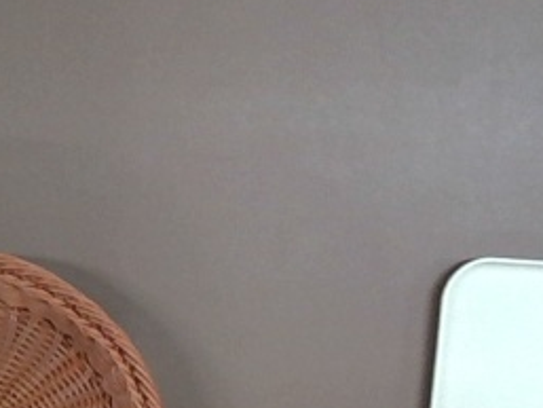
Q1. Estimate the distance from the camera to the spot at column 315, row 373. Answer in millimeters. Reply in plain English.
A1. 595 mm or so.

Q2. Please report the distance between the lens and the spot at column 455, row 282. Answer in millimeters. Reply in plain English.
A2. About 601 mm.

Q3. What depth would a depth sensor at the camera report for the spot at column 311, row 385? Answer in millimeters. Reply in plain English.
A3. Depth: 595 mm.

